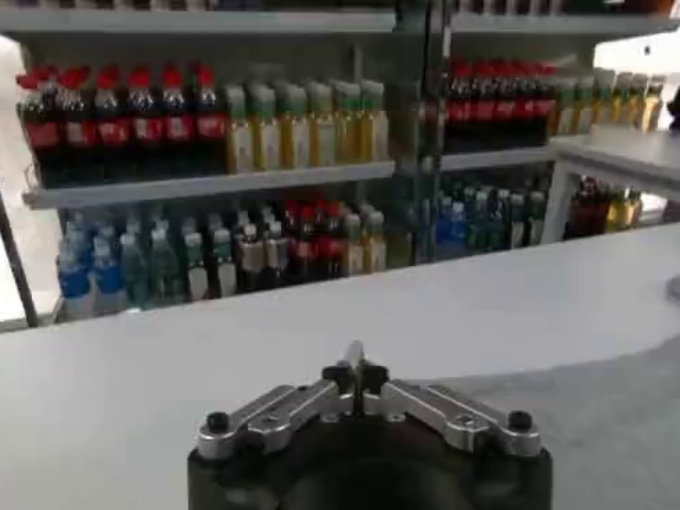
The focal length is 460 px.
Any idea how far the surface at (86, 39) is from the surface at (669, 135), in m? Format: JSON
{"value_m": 1.505}
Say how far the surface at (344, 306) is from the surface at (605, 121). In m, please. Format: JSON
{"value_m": 1.421}
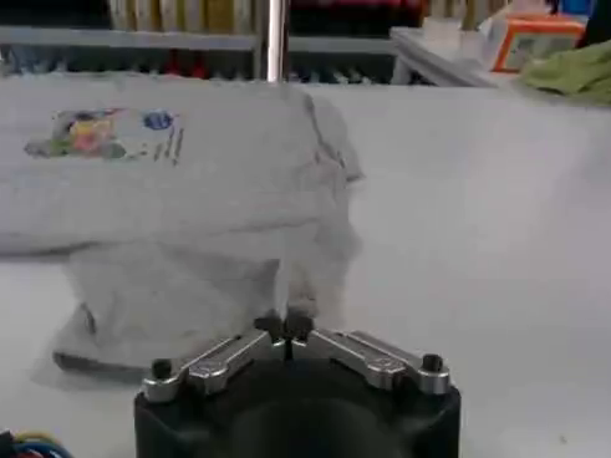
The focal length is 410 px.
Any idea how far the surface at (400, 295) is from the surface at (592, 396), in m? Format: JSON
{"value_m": 0.109}
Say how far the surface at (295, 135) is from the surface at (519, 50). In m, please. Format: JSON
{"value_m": 0.594}
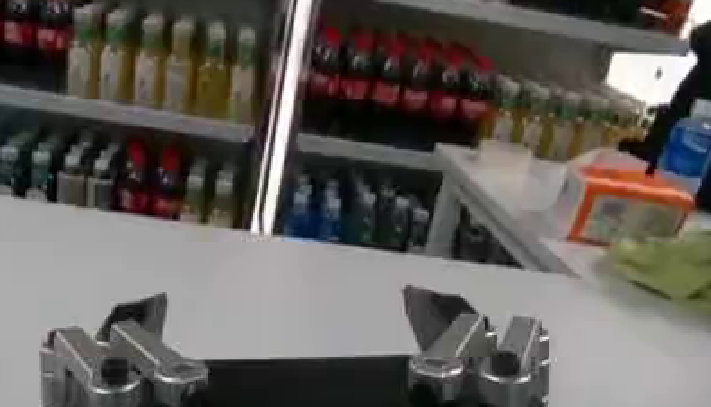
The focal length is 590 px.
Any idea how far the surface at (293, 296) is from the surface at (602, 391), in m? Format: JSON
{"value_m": 0.257}
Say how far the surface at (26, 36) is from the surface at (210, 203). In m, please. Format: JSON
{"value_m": 0.547}
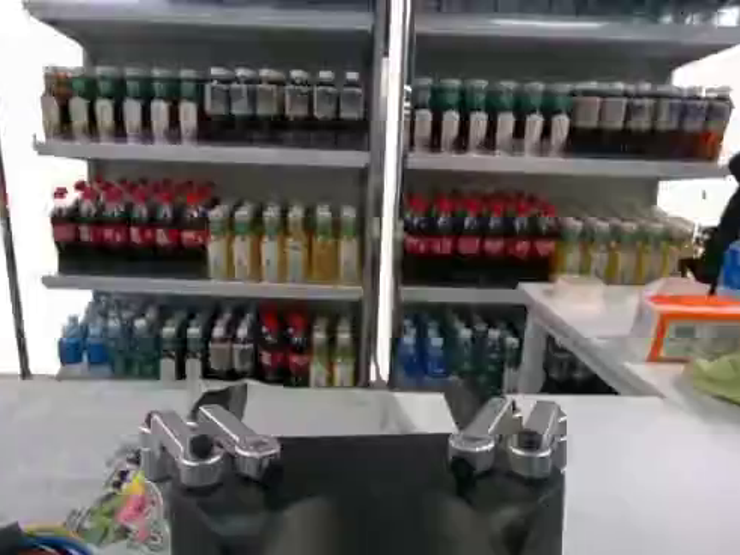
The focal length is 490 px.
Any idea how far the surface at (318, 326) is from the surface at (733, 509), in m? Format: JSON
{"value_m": 1.082}
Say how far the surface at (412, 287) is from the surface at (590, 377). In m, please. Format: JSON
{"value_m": 0.603}
